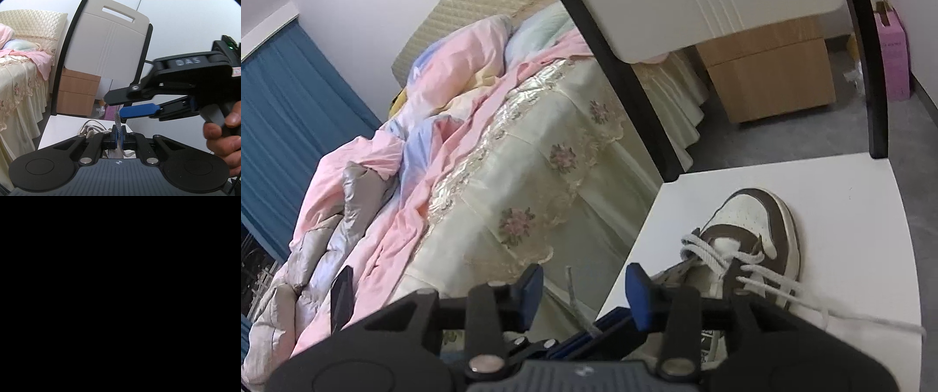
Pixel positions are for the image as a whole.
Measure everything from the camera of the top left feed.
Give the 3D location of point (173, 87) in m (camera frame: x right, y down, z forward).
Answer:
(0.050, -0.012, 0.093)

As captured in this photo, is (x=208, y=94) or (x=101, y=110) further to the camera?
(x=101, y=110)

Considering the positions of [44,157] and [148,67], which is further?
[148,67]

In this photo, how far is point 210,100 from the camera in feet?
0.314

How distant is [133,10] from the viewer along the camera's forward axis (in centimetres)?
38.5

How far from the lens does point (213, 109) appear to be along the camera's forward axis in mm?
94

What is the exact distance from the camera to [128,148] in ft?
0.304

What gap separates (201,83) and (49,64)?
1.145m

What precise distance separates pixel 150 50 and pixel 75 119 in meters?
0.905

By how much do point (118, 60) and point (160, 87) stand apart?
0.378 meters

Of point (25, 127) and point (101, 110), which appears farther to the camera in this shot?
point (101, 110)

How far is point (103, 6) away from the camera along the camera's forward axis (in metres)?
0.338

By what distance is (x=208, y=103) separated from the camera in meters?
0.098

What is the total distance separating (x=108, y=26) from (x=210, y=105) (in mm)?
436

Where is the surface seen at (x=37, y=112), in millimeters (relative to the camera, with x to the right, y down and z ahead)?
(-542, 79, 602)

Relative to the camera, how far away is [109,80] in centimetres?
159.0

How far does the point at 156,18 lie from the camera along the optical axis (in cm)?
90.2
